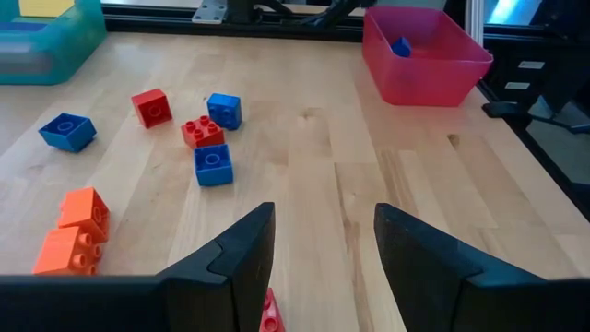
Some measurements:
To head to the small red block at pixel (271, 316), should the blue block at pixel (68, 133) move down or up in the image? Down.
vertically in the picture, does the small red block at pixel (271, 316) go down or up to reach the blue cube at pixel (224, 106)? Up.
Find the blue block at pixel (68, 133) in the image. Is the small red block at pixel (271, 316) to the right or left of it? Right.
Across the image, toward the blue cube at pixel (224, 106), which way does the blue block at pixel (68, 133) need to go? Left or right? Right.
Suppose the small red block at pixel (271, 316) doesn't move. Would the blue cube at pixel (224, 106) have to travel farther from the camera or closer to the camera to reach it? Closer.
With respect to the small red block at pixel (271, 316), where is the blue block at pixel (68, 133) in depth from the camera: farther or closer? Farther.
